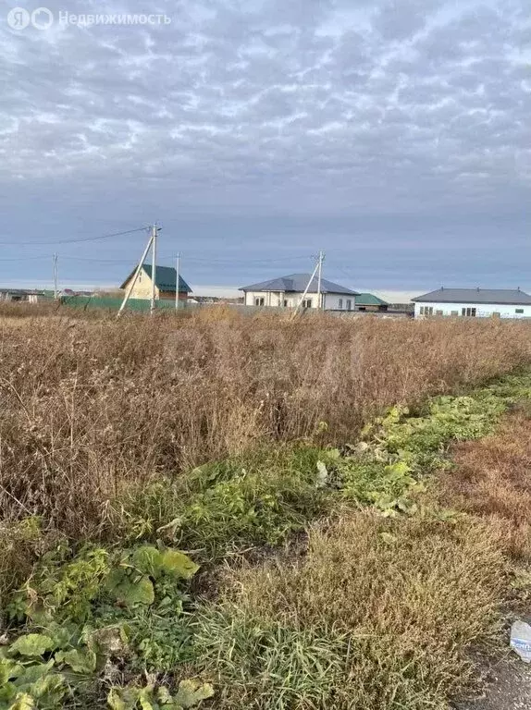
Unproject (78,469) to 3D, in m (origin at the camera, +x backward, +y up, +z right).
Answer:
(-3.60, -0.79, -1.29)

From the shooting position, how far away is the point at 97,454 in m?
3.69

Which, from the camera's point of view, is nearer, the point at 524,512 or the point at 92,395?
the point at 524,512

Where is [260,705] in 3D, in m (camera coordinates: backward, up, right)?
(-2.04, -1.37, -0.02)

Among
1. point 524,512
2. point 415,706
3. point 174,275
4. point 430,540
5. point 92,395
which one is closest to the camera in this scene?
point 415,706

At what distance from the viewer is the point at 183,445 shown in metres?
4.52

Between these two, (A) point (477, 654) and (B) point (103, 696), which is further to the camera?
(A) point (477, 654)

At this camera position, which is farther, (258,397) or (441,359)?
(441,359)

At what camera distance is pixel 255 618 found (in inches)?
95.7

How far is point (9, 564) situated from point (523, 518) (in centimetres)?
342

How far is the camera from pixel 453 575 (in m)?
2.81

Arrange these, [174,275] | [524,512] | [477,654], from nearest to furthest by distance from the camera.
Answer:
[477,654] < [524,512] < [174,275]

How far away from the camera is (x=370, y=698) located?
6.75 ft

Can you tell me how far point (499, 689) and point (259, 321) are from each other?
1473 cm

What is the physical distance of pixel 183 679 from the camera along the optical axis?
7.18ft

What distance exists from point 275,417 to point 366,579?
9.44ft

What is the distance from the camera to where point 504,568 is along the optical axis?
313 centimetres

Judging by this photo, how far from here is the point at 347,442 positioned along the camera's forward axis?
5660 millimetres

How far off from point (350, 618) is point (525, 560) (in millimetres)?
1537

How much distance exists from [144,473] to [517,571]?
8.34 ft

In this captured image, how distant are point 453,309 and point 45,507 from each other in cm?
7300

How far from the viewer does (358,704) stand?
205cm

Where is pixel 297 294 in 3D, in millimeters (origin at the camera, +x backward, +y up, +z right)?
(-64625, 7496, 3948)
